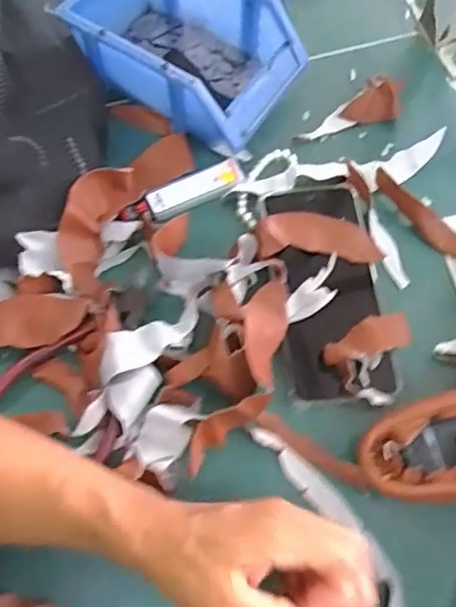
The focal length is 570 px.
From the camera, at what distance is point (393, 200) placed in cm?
46.1

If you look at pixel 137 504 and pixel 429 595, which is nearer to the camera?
pixel 137 504

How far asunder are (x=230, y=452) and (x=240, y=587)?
0.340ft

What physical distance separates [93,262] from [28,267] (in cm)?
4.8

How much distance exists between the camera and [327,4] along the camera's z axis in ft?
2.23

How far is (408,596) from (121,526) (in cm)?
20.3

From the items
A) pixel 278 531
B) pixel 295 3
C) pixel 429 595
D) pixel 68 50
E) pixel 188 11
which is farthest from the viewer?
pixel 295 3

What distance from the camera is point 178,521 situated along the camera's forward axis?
31.3cm

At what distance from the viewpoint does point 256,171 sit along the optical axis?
46.5cm

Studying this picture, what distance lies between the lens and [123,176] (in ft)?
1.37

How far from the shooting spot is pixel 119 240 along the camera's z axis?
43.2 centimetres

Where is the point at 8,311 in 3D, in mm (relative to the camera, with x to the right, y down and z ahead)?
(-157, 6, 401)

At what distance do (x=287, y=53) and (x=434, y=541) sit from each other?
38.7 centimetres

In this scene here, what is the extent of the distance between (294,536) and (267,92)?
32.8cm

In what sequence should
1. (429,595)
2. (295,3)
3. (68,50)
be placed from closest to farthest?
(429,595) < (68,50) < (295,3)

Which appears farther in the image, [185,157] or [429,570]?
[185,157]

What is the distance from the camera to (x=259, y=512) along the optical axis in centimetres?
31.2

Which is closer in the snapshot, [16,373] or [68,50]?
[16,373]

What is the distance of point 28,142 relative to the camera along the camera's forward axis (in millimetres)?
444

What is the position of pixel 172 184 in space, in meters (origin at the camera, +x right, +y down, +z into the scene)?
(-0.045, -0.097, 0.453)

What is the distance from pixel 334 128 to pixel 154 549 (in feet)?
1.18

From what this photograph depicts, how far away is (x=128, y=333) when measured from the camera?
39.9 centimetres

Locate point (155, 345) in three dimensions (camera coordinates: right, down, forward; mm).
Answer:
(-52, 29, 403)
